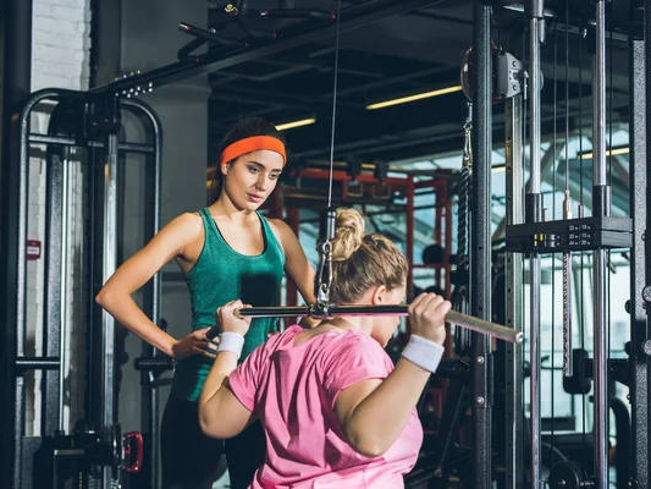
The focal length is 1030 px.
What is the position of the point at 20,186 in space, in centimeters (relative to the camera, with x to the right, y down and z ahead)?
(-128, -24, 432)

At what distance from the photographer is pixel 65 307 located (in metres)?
4.56

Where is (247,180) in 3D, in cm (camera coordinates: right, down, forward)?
(-22, -18, 288)

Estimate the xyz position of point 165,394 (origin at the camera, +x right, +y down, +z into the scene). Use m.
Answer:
(-0.76, 0.71, 4.88)

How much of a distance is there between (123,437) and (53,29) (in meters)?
1.95

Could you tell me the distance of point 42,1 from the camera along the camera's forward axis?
4778 mm

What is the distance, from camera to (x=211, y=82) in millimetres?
9514

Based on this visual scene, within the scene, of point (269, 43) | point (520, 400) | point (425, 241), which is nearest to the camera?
point (520, 400)

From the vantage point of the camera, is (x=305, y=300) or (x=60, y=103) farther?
(x=60, y=103)

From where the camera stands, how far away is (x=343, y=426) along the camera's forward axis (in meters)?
1.83

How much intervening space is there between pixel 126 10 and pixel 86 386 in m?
1.76

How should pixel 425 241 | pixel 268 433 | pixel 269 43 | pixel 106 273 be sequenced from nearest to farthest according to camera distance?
1. pixel 268 433
2. pixel 269 43
3. pixel 106 273
4. pixel 425 241

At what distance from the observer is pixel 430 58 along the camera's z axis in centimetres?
712

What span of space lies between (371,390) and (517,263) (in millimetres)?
1014

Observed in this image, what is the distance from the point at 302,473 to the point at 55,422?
2.64 meters

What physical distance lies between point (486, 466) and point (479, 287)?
1.44 feet

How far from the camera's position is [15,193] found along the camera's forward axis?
441 centimetres

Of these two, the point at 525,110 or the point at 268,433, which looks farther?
the point at 525,110

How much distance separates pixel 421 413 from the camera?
289 inches

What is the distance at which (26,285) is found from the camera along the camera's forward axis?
441 cm

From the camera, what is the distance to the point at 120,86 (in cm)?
421

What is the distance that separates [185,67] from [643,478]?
7.33 feet

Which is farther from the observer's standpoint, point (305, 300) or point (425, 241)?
point (425, 241)
